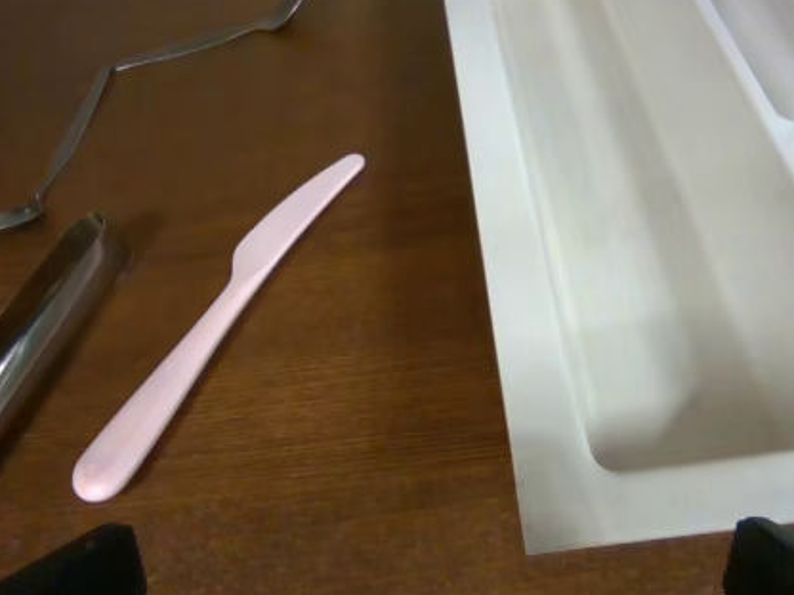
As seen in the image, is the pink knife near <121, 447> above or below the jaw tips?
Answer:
above
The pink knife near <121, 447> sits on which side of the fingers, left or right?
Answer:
left
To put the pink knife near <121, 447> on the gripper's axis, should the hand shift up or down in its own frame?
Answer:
down
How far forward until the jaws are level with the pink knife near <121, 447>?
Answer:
0.107m
